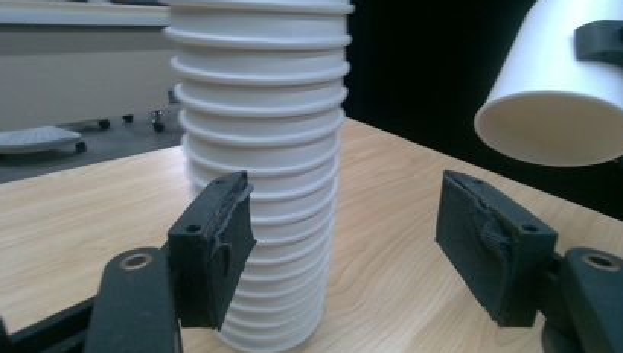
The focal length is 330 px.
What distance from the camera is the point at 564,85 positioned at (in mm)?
187

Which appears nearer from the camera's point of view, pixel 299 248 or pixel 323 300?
pixel 299 248

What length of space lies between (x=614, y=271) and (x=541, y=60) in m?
0.190

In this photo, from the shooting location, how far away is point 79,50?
1224mm

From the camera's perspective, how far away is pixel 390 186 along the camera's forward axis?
0.439 m

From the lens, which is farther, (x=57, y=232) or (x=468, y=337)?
(x=57, y=232)

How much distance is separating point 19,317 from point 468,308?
13.34 inches

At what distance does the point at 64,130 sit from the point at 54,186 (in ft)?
5.710

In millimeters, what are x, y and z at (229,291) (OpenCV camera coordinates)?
(-21, 29, 84)

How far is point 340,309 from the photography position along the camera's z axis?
0.259 metres

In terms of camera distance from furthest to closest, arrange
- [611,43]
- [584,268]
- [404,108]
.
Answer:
[404,108] > [611,43] > [584,268]

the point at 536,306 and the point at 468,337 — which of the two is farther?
the point at 468,337

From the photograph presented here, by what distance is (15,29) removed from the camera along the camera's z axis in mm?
1095

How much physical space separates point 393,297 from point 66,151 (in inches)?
79.74

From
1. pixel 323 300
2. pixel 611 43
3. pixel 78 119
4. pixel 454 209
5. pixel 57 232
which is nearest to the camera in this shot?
pixel 454 209

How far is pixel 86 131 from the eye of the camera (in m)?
1.979

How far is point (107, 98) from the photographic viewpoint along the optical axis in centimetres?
135.1

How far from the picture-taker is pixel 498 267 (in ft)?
0.243

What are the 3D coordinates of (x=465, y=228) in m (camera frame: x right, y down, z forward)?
(0.041, 0.014, 0.089)

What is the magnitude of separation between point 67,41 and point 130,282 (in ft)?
4.937

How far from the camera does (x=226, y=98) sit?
143mm

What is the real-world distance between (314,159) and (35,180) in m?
0.402

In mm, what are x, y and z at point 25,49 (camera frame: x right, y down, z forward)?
(-987, -439, 1130)
